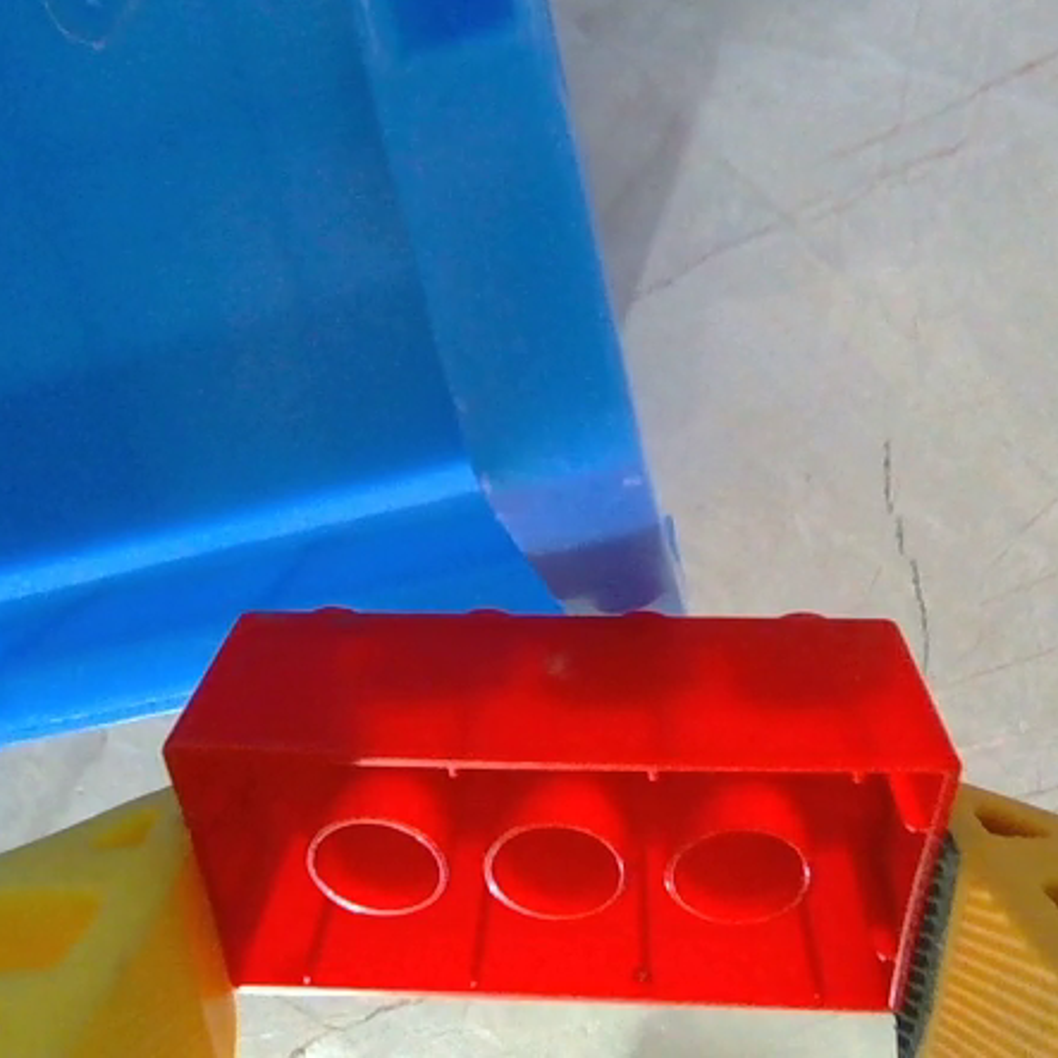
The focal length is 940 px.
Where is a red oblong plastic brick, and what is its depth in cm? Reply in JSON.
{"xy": [653, 808], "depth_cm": 8.0}
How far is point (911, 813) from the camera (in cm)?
7.6
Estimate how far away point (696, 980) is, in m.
0.086
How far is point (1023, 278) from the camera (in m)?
0.159
